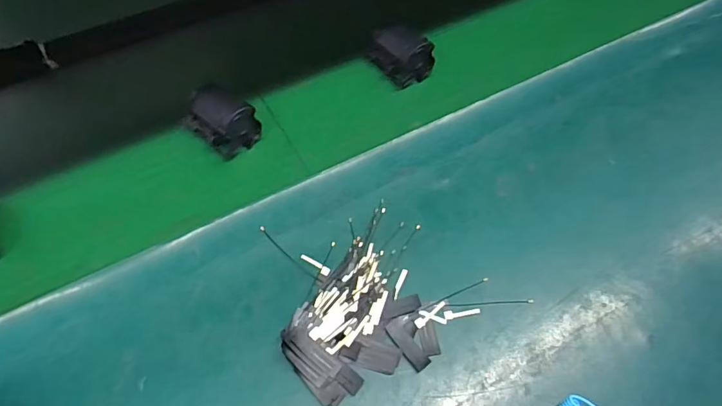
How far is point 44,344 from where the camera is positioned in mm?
358

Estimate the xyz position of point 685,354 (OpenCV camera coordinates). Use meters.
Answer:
(0.251, 0.117, 0.360)

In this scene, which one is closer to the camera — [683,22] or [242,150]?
[242,150]

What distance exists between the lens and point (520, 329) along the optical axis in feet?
1.20

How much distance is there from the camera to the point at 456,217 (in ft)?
1.39

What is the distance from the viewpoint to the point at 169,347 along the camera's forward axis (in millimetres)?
358

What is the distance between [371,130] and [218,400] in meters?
0.29

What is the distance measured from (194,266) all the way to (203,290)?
0.02 meters

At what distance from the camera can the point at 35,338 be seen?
0.36m

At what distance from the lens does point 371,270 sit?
38.9cm

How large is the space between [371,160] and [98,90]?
1.178 ft

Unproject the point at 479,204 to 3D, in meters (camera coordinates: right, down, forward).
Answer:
(0.110, 0.001, 0.429)

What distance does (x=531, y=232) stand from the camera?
1.354ft

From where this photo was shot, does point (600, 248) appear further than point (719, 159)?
No

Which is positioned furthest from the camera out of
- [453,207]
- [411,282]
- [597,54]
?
[597,54]

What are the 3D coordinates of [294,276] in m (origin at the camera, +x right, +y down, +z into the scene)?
(-0.056, 0.062, 0.389)

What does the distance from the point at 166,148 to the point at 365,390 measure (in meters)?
0.31

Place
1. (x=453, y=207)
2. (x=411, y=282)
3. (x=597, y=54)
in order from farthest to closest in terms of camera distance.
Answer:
1. (x=597, y=54)
2. (x=453, y=207)
3. (x=411, y=282)

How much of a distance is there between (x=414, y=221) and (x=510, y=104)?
0.562ft

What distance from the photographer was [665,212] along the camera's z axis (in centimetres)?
42.3

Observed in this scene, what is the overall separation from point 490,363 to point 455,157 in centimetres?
19.5

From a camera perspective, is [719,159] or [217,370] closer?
[217,370]

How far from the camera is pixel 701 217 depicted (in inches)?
16.63
